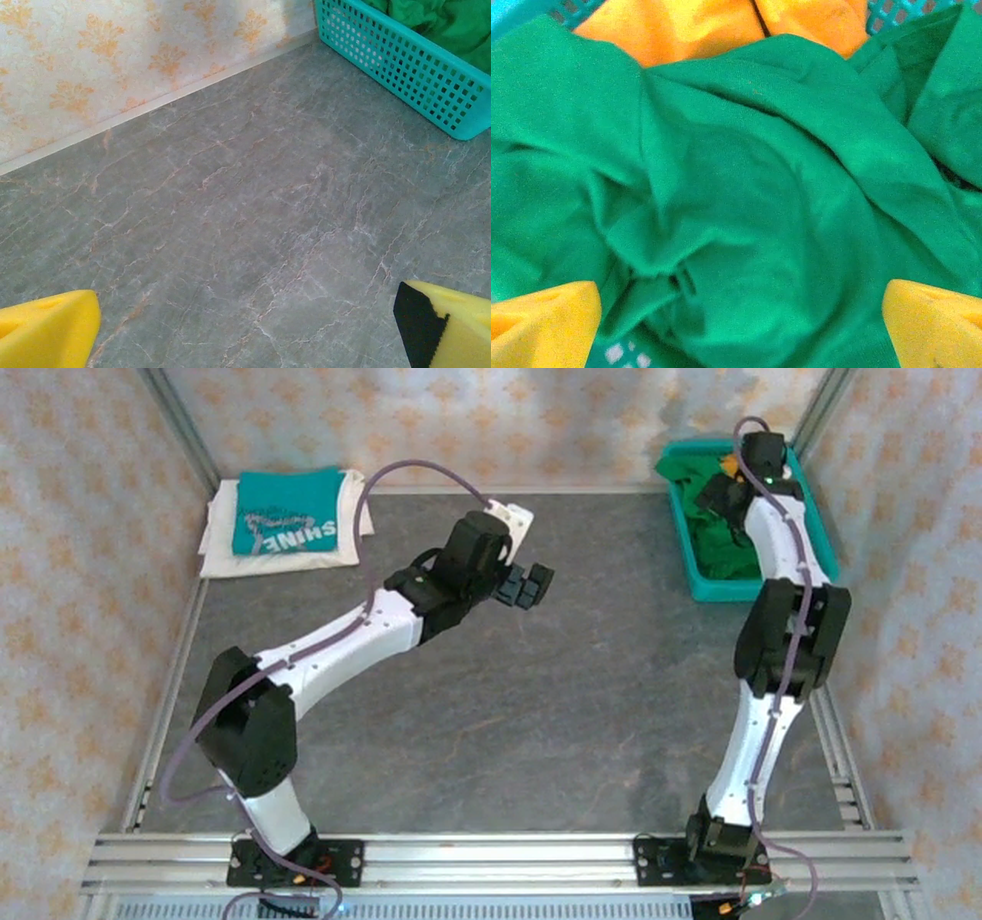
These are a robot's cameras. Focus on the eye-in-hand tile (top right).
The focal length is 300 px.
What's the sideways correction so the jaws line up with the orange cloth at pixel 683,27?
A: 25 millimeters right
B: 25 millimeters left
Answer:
B
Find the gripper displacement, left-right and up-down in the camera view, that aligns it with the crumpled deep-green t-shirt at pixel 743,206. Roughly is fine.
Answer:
1 millimeter right and 8 millimeters up
